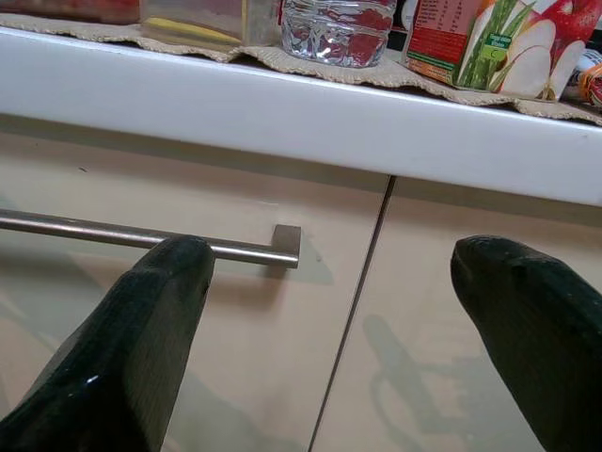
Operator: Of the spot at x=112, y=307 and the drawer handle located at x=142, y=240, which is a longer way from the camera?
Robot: drawer handle located at x=142, y=240
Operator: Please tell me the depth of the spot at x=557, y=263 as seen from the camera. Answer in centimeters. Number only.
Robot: 7.4
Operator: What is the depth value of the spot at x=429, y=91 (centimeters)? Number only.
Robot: 17.9
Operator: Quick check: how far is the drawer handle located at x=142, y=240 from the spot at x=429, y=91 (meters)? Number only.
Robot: 0.158
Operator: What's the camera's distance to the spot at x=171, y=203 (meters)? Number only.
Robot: 0.206
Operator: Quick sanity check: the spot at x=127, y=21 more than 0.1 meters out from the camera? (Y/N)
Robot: Y
